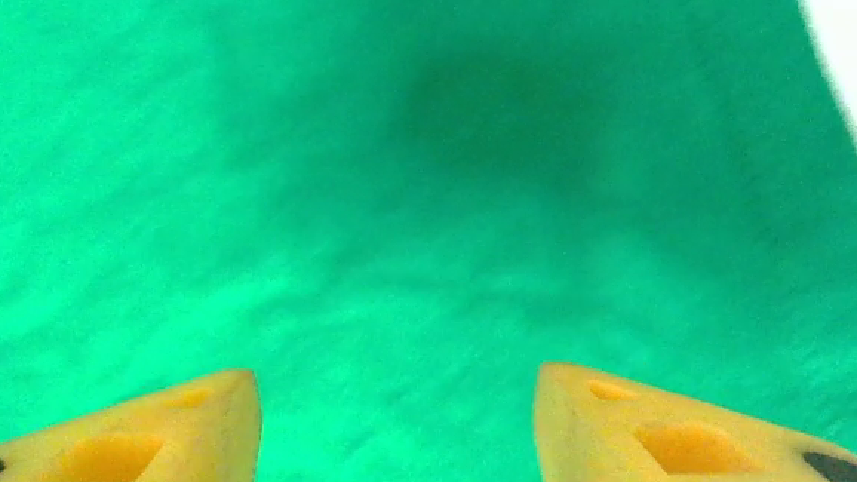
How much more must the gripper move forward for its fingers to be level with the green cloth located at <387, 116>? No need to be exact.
Around 6cm forward.

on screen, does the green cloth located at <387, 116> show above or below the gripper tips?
The green cloth located at <387, 116> appears above the gripper tips in the picture.

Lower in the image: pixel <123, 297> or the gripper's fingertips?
In the image, the gripper's fingertips appear lower than pixel <123, 297>.

